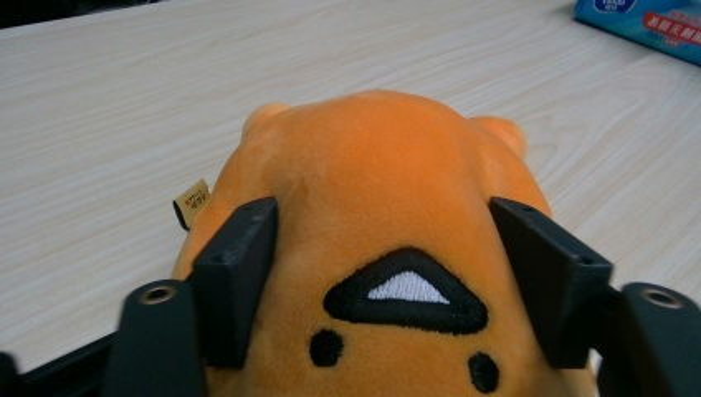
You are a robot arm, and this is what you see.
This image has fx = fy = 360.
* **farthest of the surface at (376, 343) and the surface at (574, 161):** the surface at (574, 161)
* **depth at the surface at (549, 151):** 24.4 centimetres
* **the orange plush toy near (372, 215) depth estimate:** 7.9 centimetres
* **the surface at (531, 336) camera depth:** 7.4 centimetres
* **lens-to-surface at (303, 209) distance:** 8.5 centimetres
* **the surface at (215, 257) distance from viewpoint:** 6.7 centimetres
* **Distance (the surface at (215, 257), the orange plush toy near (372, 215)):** 3.3 centimetres
